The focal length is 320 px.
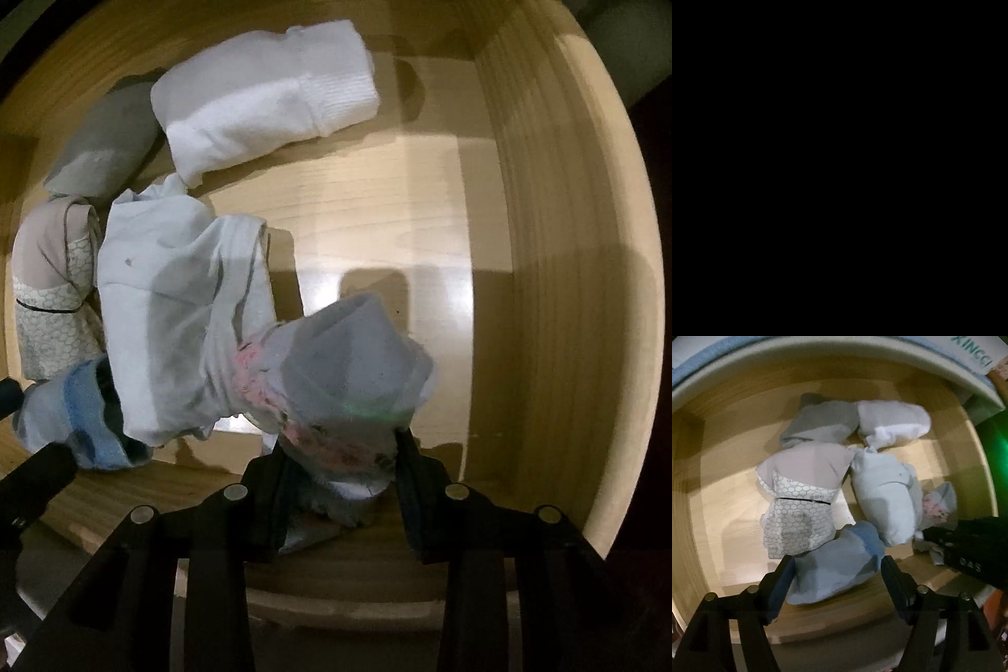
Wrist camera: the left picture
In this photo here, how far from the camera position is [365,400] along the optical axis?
3.62 inches

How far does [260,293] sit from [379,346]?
0.06 m

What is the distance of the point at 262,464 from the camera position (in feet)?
0.28

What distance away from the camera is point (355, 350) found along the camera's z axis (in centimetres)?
9.2

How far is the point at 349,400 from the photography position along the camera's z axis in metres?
0.09

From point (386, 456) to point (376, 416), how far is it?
1.4 cm

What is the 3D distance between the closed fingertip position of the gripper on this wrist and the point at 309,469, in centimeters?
3.7

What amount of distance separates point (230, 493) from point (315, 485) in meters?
0.03

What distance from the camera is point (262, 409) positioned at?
0.316ft

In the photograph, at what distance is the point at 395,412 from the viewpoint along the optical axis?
9.3 centimetres

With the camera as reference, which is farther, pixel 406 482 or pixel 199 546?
pixel 406 482

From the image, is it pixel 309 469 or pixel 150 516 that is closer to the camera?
pixel 150 516

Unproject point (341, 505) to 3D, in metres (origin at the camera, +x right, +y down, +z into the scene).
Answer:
(0.002, 0.055, 0.095)

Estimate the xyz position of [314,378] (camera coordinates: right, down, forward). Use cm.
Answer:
(-0.6, 1.2, 9.1)

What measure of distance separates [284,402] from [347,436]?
0.83 inches

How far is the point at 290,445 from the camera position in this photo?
91 millimetres

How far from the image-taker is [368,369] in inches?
3.64

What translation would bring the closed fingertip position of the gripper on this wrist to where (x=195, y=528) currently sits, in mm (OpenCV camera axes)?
(-35, 1, -70)

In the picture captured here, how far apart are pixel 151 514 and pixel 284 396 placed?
0.162 feet

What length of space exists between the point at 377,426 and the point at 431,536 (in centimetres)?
3.7

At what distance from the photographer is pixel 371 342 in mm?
93

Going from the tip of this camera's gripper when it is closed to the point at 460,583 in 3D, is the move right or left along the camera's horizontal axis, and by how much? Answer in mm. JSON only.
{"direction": "right", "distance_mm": 19}

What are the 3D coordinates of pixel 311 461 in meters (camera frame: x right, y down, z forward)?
(-0.008, 0.038, 0.092)

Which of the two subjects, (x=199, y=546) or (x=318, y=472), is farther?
(x=318, y=472)
